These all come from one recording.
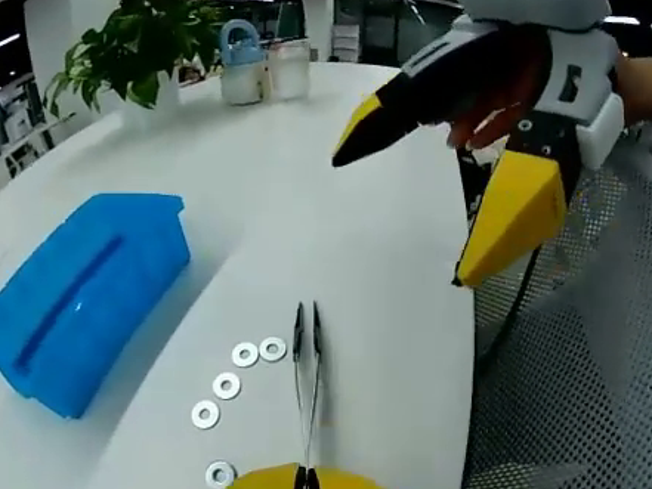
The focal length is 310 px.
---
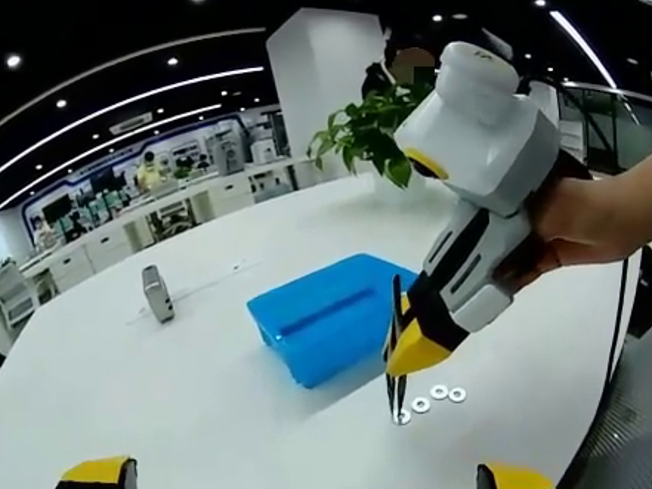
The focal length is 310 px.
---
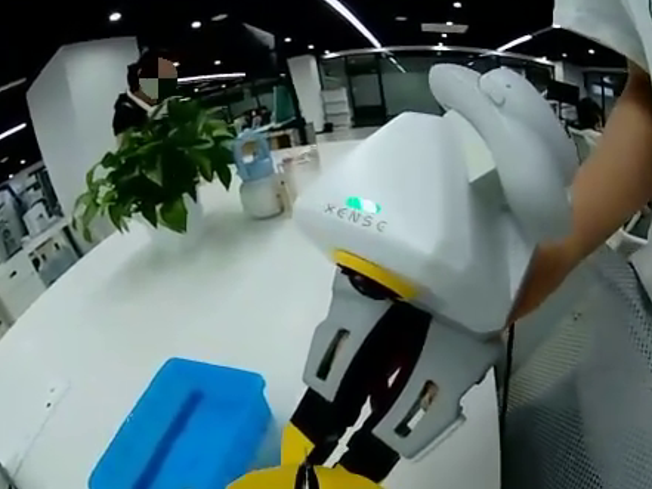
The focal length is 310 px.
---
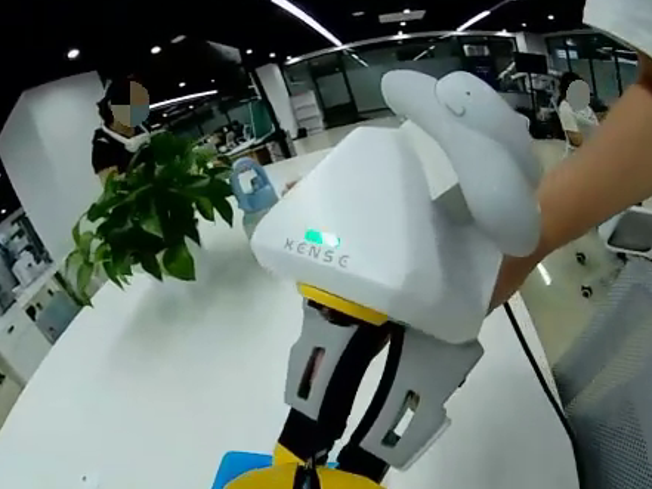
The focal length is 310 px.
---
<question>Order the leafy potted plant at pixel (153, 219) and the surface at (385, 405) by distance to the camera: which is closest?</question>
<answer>the surface at (385, 405)</answer>
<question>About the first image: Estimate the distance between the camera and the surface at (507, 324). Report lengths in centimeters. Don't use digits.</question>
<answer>nineteen centimetres</answer>
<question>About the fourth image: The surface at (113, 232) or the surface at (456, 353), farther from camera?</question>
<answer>the surface at (113, 232)</answer>
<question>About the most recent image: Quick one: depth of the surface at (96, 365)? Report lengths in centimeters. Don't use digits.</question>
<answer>forty-nine centimetres</answer>
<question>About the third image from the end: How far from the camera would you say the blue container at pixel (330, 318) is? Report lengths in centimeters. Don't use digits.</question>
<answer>thirty-seven centimetres</answer>
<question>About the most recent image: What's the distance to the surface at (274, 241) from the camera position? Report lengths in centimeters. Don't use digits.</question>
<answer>eight centimetres</answer>
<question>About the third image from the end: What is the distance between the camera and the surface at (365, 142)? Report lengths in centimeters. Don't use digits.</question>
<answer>seventy-two centimetres</answer>
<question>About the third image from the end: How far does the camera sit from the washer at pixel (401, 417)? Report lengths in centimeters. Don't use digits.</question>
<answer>twenty-two centimetres</answer>
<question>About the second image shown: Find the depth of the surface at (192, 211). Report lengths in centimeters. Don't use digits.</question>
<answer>four hundred forty centimetres</answer>
